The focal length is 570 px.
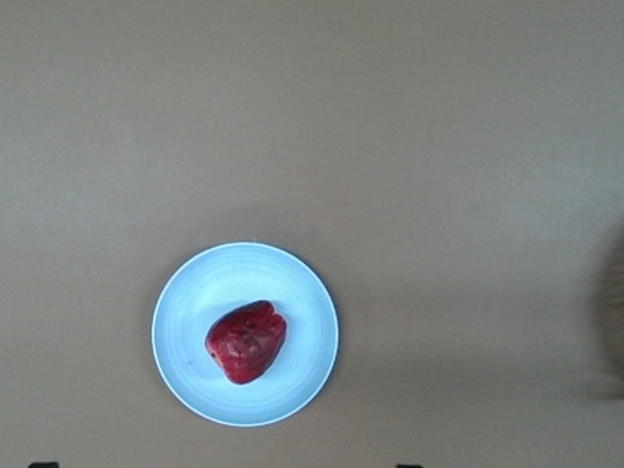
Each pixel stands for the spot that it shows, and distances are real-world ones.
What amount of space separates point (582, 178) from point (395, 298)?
0.24 meters

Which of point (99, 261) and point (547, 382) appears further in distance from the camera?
point (547, 382)

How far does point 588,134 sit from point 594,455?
35.9 cm

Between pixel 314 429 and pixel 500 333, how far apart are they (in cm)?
23.4

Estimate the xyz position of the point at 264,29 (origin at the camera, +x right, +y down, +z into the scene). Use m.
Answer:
(-0.052, -0.216, 0.620)

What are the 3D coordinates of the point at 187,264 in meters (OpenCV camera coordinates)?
(-0.132, 0.033, 0.590)

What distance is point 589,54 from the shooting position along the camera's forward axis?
649 mm

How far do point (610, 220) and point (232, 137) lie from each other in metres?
0.42

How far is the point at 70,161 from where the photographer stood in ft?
1.98

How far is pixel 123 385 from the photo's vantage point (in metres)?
0.60

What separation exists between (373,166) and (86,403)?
0.41m

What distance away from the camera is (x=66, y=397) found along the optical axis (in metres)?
0.60

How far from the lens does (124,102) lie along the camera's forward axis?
23.93 inches

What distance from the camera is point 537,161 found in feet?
2.11

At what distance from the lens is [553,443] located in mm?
644

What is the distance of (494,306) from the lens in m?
0.64

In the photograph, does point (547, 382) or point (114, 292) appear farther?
point (547, 382)

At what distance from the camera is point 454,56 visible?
0.64 meters

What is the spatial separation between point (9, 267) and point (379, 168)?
0.42 metres

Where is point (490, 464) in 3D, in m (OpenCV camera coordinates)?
(0.203, 0.262, 0.639)
